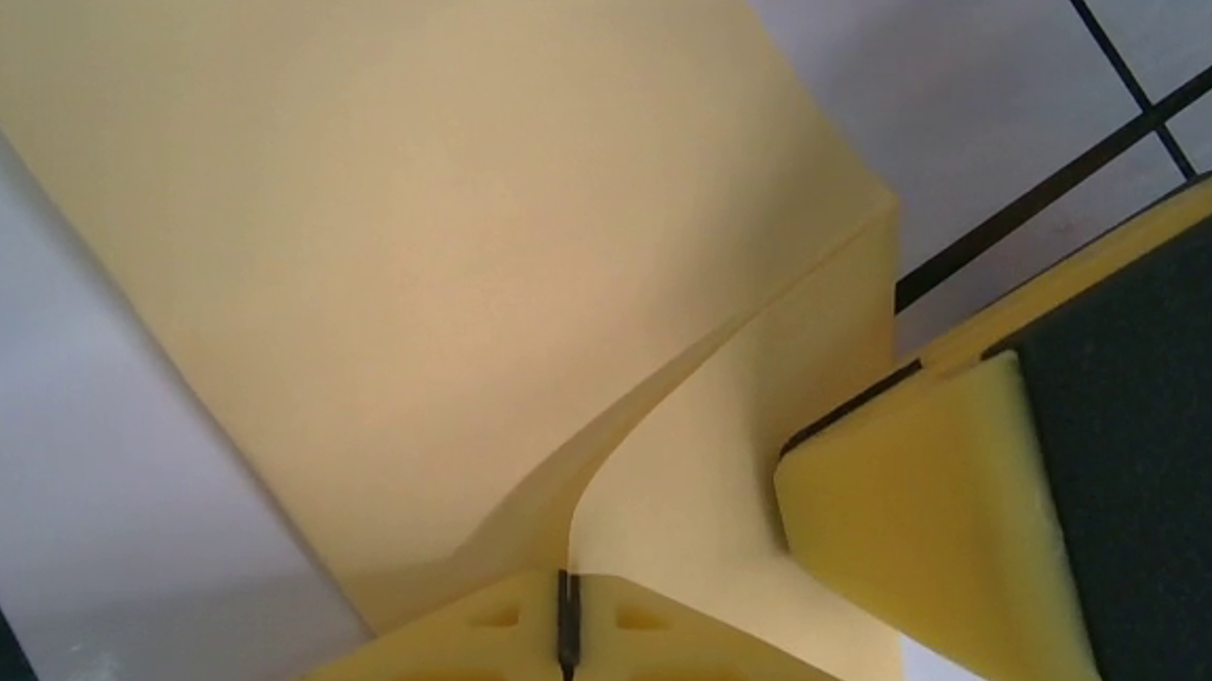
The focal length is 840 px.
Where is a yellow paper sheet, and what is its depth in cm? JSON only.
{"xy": [403, 98], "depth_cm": 10.8}
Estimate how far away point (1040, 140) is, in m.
0.148
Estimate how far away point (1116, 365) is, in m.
0.070
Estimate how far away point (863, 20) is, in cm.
14.0
